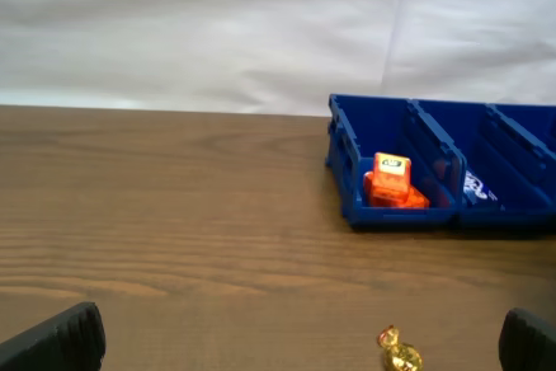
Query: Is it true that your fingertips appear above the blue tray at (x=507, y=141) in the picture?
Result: no
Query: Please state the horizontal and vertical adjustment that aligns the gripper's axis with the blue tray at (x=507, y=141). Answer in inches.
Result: 8.3 to the right, 3.5 down
